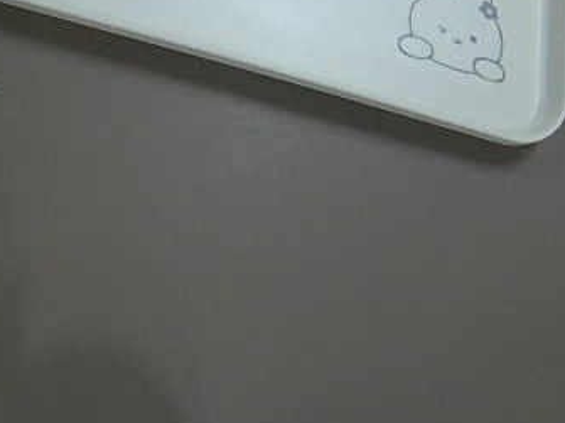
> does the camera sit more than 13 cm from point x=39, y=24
yes
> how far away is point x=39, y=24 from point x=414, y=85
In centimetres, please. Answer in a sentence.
The direct distance between point x=414, y=85 and point x=39, y=24 works out to 17.6 cm.
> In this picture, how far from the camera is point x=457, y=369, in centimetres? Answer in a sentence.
The camera sees point x=457, y=369 at a depth of 35.4 cm.
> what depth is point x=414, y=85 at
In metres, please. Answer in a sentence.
In camera coordinates, point x=414, y=85 has a depth of 0.383 m.
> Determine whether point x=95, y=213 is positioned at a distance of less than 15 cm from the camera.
no
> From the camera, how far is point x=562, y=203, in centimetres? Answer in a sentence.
The depth of point x=562, y=203 is 40.0 cm.
